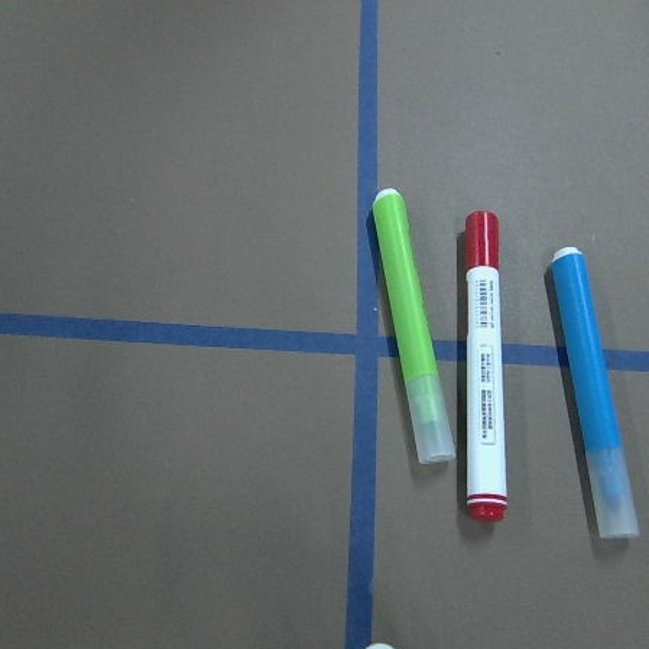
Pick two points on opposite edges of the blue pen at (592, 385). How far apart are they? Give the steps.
Actual span ≈ 13.1 cm
Opposite edges: (567, 247), (620, 537)
Span in the image = √((620 - 567)² + (537 - 247)²) = 295 px
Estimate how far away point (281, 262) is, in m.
0.314
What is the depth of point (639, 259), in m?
0.329
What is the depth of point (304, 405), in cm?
28.7
